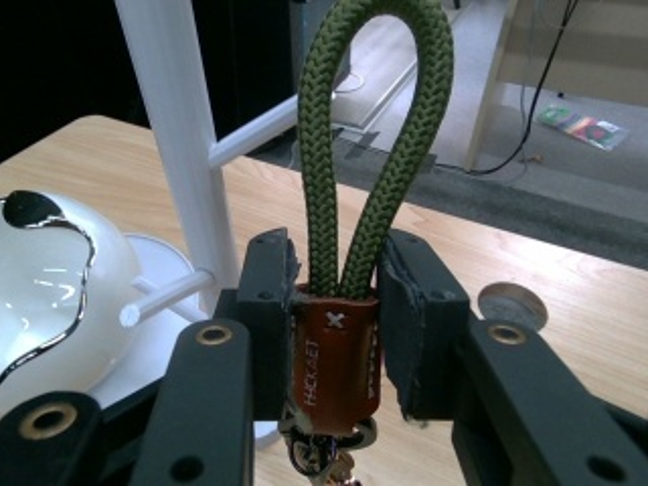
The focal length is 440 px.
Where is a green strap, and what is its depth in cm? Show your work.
Pixel: (322, 235)
Opposite edges: (300, 149), (428, 149)
Size in the image = 428 − 300 = 128 px
Real size ≈ 2.4 cm
Depth = focal length × real size / size in the image = 440 × 2.4 / 128 = 8.2 cm
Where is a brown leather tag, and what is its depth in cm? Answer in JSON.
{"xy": [337, 343], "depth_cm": 8.9}
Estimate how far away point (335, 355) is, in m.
0.09
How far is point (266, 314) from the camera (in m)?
0.08
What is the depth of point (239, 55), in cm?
141.9
